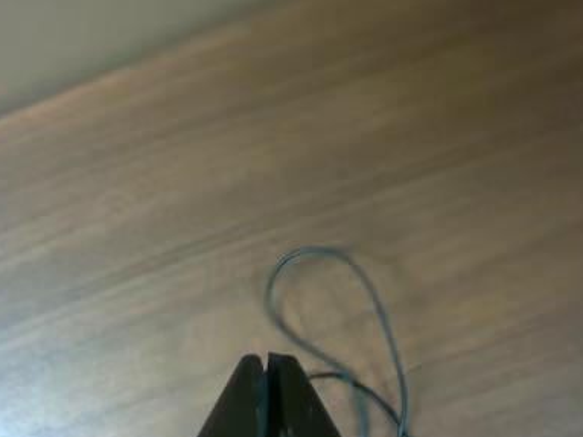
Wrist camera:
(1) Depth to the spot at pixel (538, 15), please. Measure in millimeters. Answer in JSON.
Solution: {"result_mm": 480}
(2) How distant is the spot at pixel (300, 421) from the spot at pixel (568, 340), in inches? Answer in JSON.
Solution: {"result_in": 14.4}
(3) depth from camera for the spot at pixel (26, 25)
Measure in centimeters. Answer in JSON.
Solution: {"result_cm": 44.8}
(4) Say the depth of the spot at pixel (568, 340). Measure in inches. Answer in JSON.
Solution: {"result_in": 14.5}
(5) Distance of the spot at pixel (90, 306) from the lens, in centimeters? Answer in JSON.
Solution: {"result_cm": 41.9}
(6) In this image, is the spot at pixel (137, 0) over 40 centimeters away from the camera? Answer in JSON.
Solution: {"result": true}
